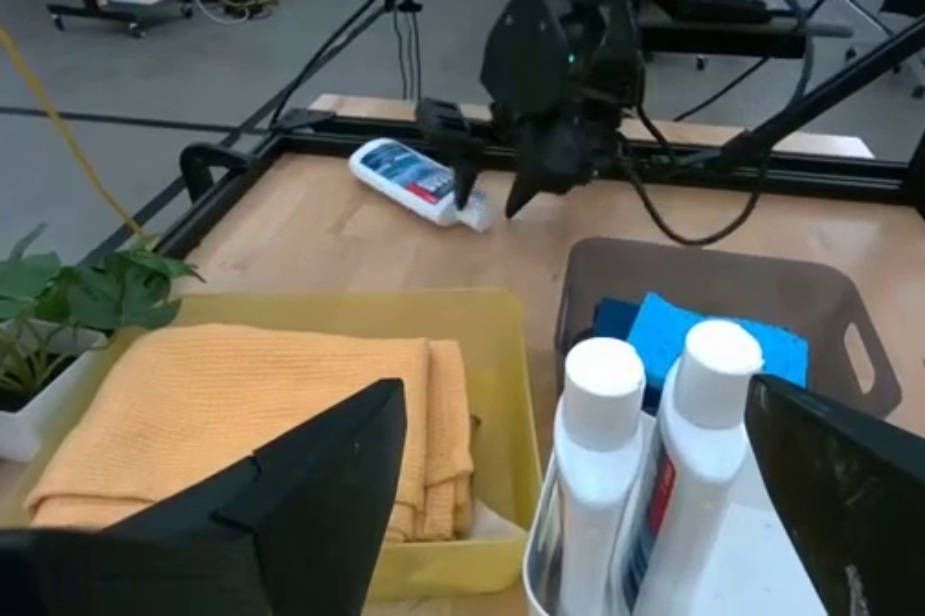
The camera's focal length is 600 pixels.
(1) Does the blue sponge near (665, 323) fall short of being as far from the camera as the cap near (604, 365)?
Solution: No
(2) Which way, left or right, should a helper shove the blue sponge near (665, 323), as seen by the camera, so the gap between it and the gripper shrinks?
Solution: Left
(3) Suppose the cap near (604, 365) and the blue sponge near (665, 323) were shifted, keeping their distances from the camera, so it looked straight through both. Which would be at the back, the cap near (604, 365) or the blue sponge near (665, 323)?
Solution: The blue sponge
